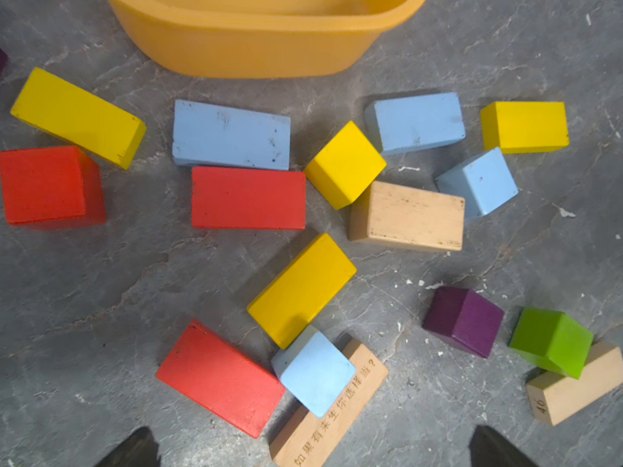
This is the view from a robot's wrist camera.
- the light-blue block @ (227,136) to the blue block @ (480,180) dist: 14.7cm
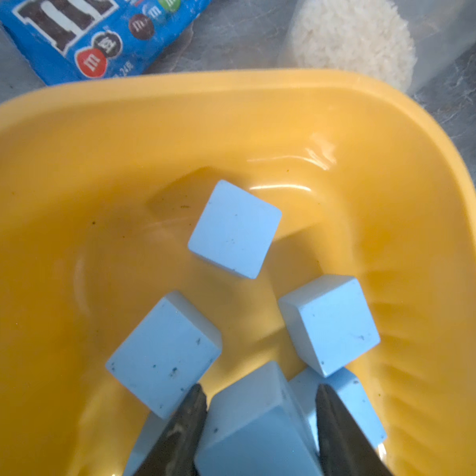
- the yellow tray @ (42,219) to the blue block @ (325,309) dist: 11.0cm
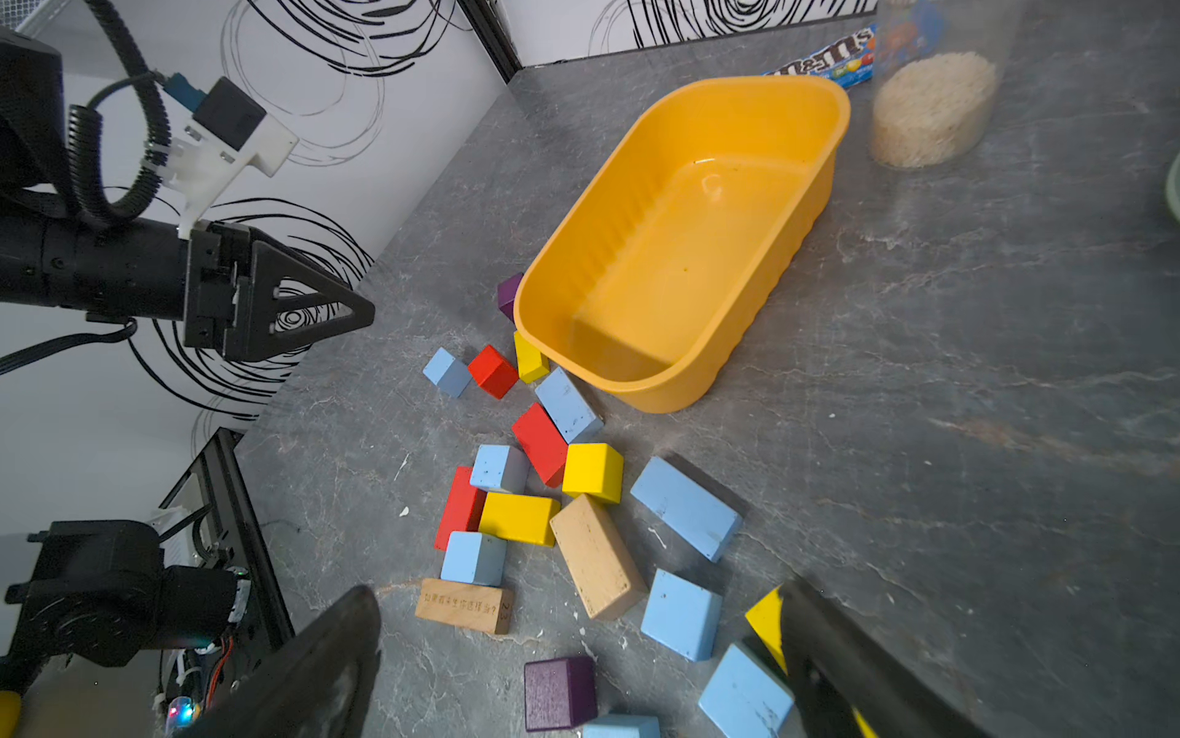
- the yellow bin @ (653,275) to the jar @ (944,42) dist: 20.6cm
